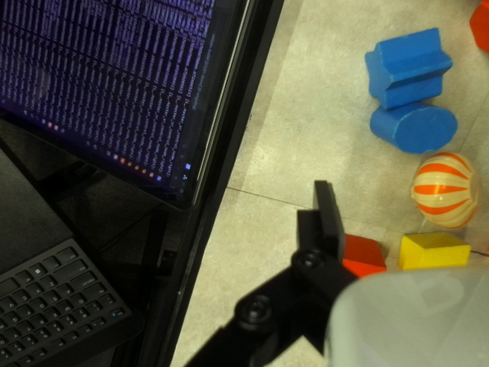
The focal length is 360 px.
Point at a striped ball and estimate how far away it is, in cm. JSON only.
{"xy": [444, 190], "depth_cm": 25.1}
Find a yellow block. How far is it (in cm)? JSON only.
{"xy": [434, 251], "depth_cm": 28.0}
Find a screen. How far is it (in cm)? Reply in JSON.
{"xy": [100, 88], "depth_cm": 25.3}
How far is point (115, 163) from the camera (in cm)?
26.1
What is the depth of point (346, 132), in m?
0.270
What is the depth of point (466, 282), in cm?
7.8
